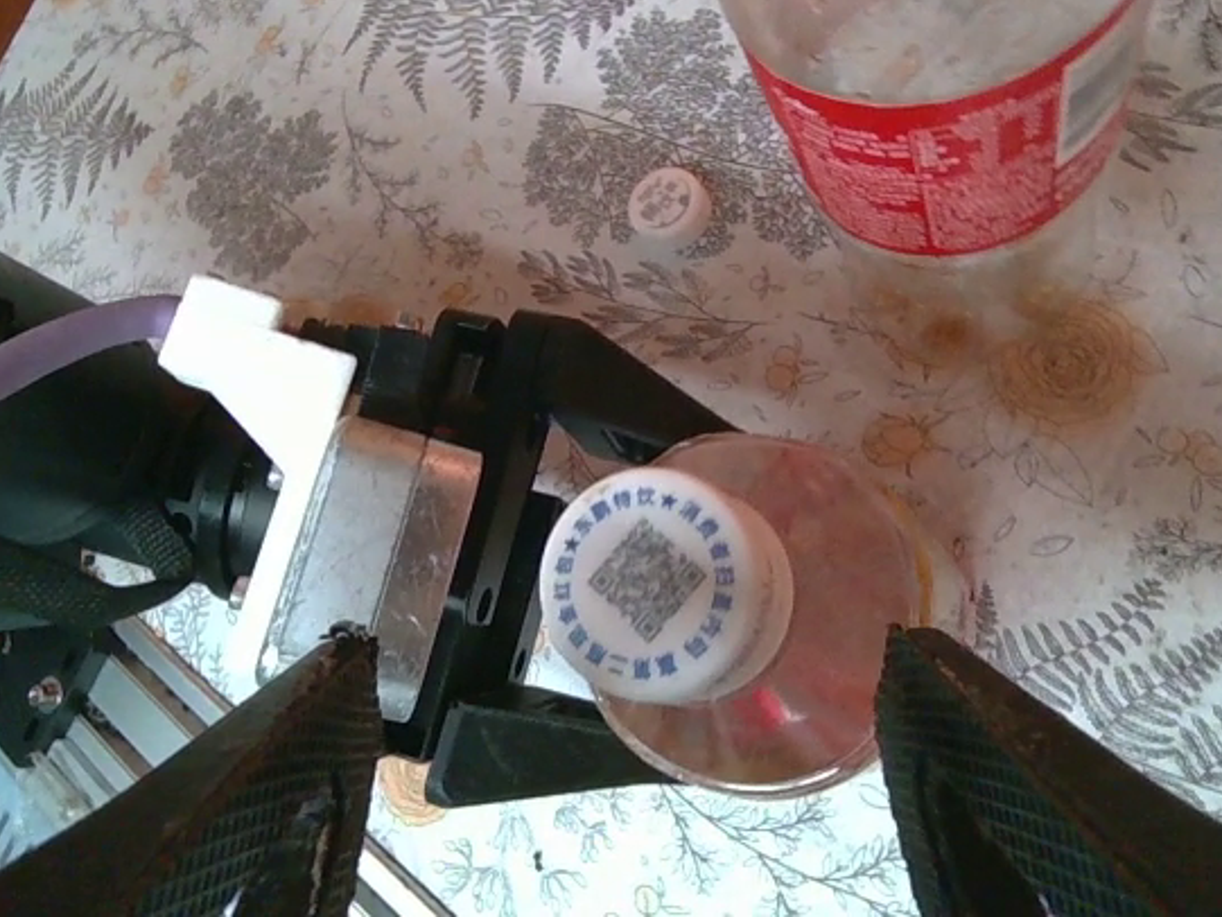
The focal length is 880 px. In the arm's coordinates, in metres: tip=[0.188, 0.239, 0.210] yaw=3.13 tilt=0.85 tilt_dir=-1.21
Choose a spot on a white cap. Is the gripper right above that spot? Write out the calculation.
White cap: at (665, 590)
Spot straight below the gripper: (670, 675)
Error right in the picture ~ 0.000 m
Error up in the picture ~ 0.010 m
Picture right, in the arm's axes = (cos(yaw), sin(yaw)) = (cos(3.13), sin(3.13)) = (-1.000, 0.012)
Picture up, in the arm's axes = (-sin(yaw), cos(yaw)) = (-0.012, -1.000)
Move = error right * picture right + error up * picture up = 0.000 * (-1.000, 0.012) + 0.010 * (-0.012, -1.000) = (0.000, -0.010) m
Target = tip + move = (0.188, 0.239) + (0.000, -0.010) = (0.188, 0.229) m
Distance to move = sqrt(0.000**2 + (-0.010)**2) = 0.010 m
Lined up (within 0.02 m)? 0.010 < 0.02, so yes
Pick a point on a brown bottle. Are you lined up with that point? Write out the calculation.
Brown bottle: at (845, 613)
Spot straight below the gripper: (670, 675)
Error right in the picture ~ 0.016 m
Error up in the picture ~ 0.008 m
Picture right, in the arm's axes = (cos(yaw), sin(yaw)) = (cos(3.13), sin(3.13)) = (-1.000, 0.012)
Picture up, in the arm's axes = (-sin(yaw), cos(yaw)) = (-0.012, -1.000)
Move = error right * picture right + error up * picture up = 0.016 * (-1.000, 0.012) + 0.008 * (-0.012, -1.000) = (-0.016, -0.008) m
Target = tip + move = (0.188, 0.239) + (-0.016, -0.008) = (0.172, 0.231) m
Distance to move = sqrt((-0.016)**2 + (-0.008)**2) = 0.018 m
Lined up (within 0.02 m)? 0.018 < 0.02, so yes
